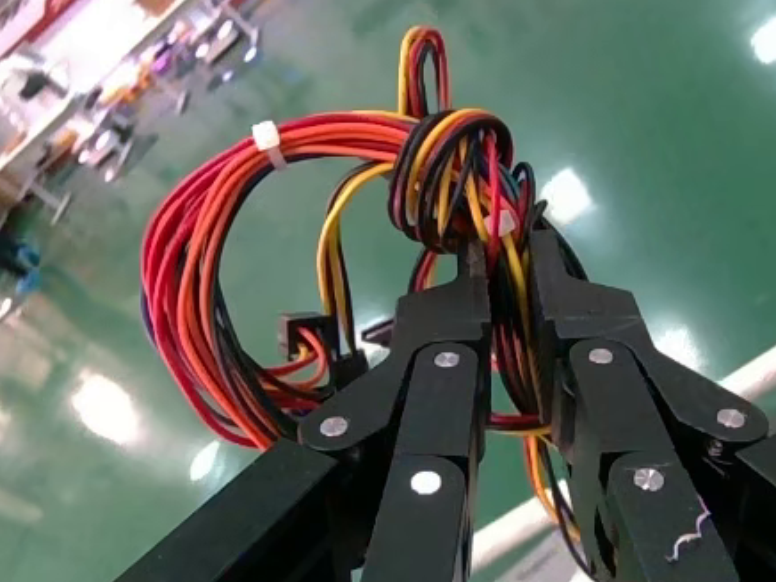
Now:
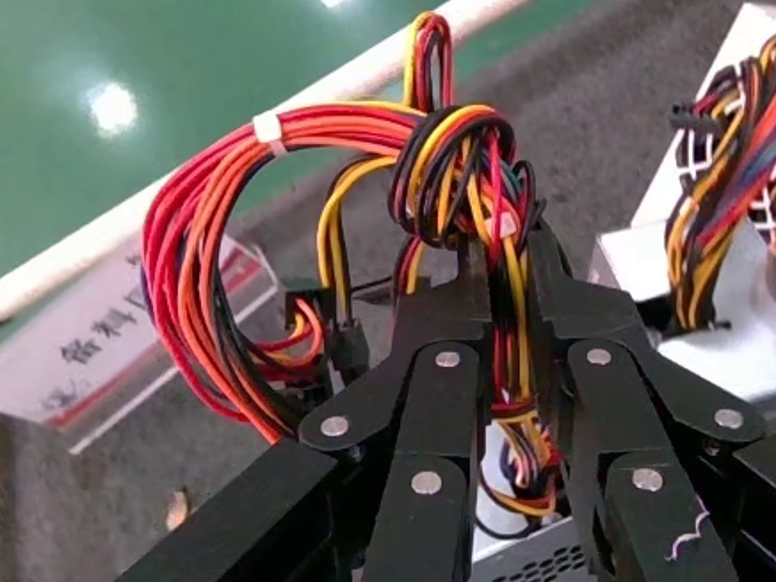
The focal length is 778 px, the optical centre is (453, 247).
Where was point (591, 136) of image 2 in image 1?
out of view
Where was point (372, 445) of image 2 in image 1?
on the gripper
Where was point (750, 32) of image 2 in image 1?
out of view
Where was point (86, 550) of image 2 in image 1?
out of view
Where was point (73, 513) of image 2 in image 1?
out of view
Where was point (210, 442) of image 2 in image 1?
out of view
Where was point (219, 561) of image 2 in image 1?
on the gripper
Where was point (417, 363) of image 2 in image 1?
on the gripper
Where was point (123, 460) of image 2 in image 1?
out of view
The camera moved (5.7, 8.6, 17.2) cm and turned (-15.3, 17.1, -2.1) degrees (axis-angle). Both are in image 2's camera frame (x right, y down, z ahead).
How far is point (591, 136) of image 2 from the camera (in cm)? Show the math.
In image 1: out of view, so can't triangulate
Depth by eye ≈ 54.0 cm
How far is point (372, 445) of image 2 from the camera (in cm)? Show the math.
In image 1: it moves with the camera, so can't triangulate
Depth by eye ≈ 10.8 cm
